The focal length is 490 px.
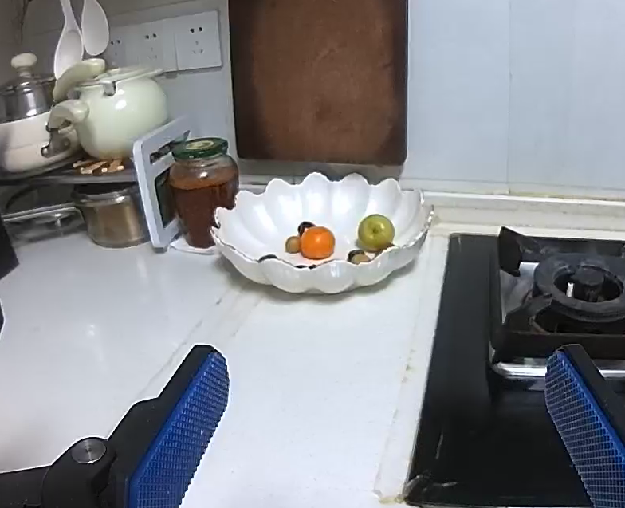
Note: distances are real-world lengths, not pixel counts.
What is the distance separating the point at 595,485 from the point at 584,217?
0.677 m

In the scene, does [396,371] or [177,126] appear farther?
[177,126]

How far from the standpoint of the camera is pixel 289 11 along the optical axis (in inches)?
25.15

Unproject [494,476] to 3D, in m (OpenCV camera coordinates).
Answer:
(0.127, 0.167, 0.318)

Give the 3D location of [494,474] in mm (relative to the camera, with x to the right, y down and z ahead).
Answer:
(128, 166, 320)

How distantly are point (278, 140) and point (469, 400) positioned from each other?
48.9 cm

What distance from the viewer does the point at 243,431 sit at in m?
0.399

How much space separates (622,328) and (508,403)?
15.0cm

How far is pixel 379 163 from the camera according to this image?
2.285ft

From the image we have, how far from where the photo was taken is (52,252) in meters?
0.749

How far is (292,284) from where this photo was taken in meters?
0.539

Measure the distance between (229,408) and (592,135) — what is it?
1.942 feet

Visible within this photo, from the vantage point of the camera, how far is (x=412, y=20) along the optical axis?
61.8 centimetres

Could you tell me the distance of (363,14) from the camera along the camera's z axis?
1.999ft

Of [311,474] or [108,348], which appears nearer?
[311,474]

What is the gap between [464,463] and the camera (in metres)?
0.335

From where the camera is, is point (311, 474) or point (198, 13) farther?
point (198, 13)

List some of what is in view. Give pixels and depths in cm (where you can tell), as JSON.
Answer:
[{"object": "green apple", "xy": [376, 231], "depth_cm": 62.4}, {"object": "white scalloped bowl", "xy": [253, 259]}, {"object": "black gas hob", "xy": [603, 303], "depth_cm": 41.3}]
